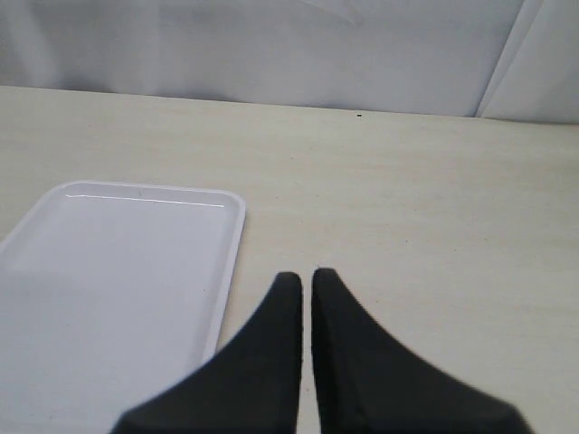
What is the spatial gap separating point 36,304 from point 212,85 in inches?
15.97

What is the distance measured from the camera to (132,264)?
1.267 feet

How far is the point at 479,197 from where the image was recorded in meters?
0.496

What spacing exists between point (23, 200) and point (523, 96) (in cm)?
62.8

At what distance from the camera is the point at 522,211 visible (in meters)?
0.479

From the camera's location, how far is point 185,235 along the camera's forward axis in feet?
1.377

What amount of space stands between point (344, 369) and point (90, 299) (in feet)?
1.092

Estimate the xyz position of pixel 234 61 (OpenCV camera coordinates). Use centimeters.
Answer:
(-7.6, -19.3, 62.9)

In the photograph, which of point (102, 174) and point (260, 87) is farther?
point (260, 87)

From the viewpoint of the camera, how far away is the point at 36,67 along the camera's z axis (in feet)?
2.184

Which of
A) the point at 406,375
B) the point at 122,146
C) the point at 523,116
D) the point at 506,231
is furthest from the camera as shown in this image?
the point at 523,116

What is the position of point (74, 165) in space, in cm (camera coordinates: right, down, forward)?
(-24.2, -3.8, 50.8)

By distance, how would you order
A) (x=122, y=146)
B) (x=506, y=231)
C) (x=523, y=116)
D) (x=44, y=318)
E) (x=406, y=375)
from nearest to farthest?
(x=406, y=375) → (x=44, y=318) → (x=506, y=231) → (x=122, y=146) → (x=523, y=116)

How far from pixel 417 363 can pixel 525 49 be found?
24.31 inches

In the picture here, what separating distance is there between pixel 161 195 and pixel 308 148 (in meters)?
0.200

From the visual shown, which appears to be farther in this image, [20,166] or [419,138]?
[419,138]

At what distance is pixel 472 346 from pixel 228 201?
0.254 meters

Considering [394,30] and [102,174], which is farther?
[394,30]

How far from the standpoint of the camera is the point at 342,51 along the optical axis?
0.603 metres

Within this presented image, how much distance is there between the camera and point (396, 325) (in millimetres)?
346

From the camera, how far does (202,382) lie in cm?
6.5

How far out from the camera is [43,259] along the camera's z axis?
38.6cm

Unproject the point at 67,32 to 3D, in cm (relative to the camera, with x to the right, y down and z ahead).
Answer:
(-30.7, -23.2, 62.5)
